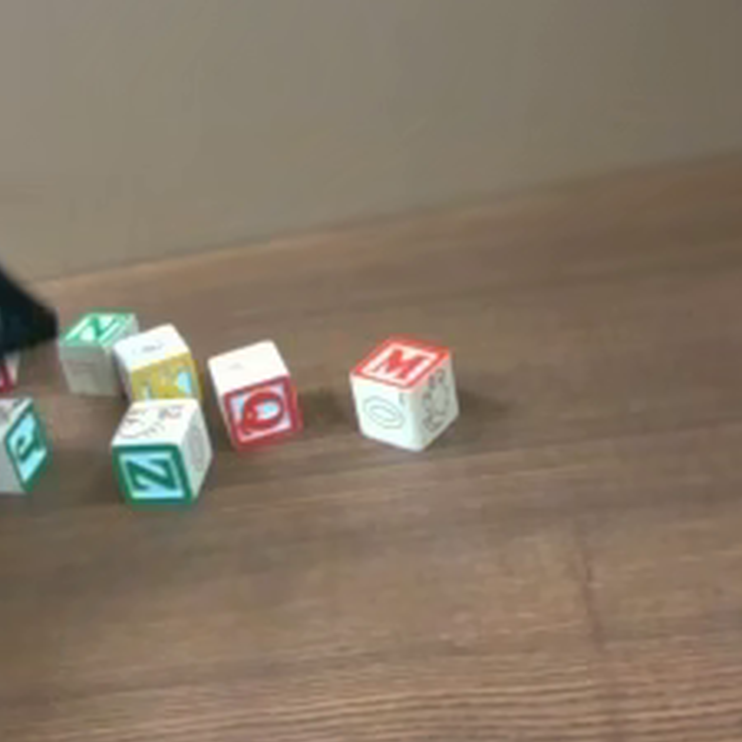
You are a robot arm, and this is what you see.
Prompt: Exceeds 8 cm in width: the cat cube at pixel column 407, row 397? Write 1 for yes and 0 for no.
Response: 0

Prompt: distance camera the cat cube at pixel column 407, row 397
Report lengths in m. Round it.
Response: 0.42 m from the camera.

